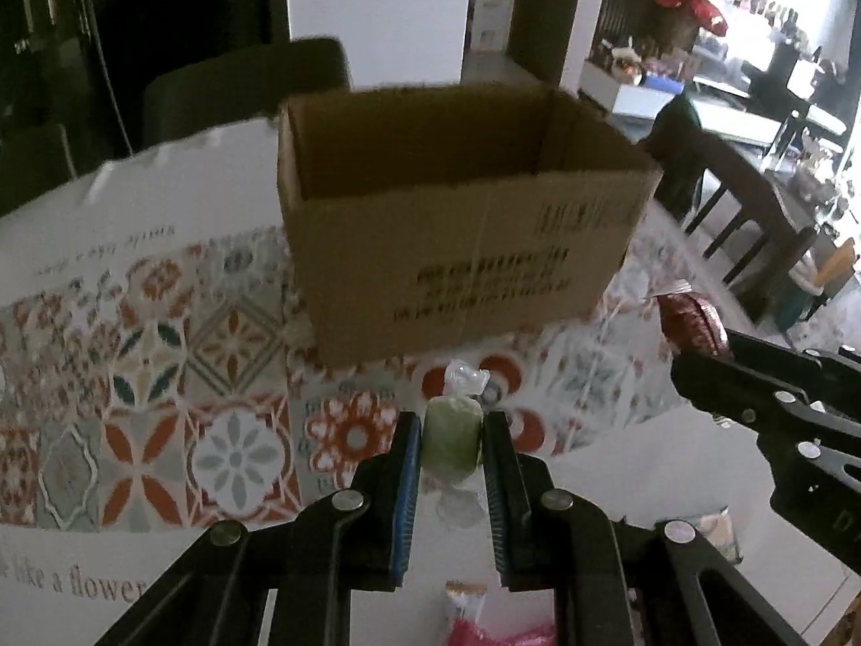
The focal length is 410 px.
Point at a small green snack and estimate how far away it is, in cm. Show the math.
Location: (453, 419)
Opposite edges: (446, 483), (456, 396)
Span in the image = √((456 − 446)² + (483 − 396)²) = 88 px
Physical span ≈ 2.8 cm
Distance from the camera = focal length × physical span / span in the image = 410 × 2.8 / 88 = 13.0 cm
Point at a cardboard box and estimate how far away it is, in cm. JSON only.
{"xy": [446, 217], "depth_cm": 20.5}
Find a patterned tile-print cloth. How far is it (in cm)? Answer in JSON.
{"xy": [168, 392], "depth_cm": 26.8}
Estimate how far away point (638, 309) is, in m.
0.360
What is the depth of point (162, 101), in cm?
46.8
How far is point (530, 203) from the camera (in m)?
0.215
